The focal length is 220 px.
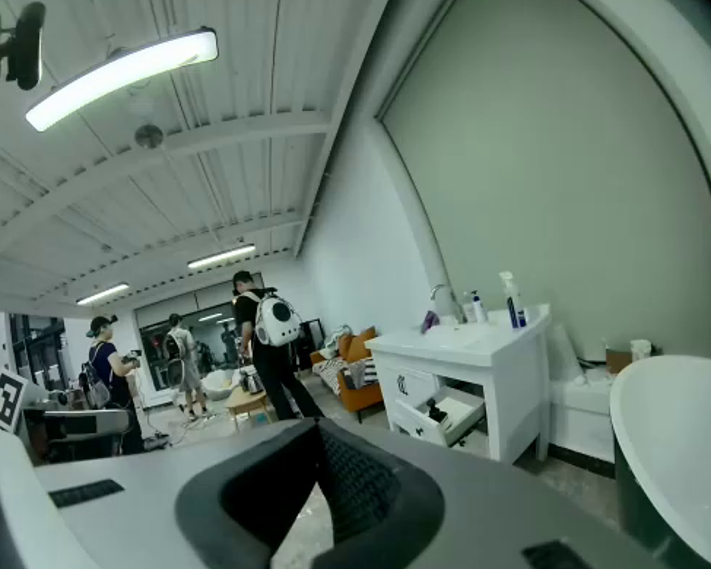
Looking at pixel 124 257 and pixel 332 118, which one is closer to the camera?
pixel 332 118

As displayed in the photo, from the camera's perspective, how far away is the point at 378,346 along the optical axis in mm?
1358

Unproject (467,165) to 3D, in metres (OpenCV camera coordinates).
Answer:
(0.683, -0.716, 1.221)

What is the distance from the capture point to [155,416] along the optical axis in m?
2.70

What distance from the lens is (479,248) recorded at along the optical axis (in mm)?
1314

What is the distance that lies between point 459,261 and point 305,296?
398.2cm

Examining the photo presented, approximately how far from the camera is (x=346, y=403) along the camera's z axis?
1788 millimetres

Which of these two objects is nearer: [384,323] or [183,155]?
[183,155]

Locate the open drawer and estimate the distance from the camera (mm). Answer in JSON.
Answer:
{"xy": [454, 412], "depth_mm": 807}

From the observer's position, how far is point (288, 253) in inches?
198.78

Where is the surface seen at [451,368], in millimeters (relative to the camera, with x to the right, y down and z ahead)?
(399, 330, 836)

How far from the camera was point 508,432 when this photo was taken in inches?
26.47

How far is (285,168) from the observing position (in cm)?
248.5

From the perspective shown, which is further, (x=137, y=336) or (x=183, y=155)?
(x=137, y=336)

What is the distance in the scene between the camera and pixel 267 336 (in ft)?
5.50

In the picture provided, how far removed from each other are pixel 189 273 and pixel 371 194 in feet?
15.17

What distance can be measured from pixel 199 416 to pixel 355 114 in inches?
177.61

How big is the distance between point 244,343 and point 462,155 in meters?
2.18
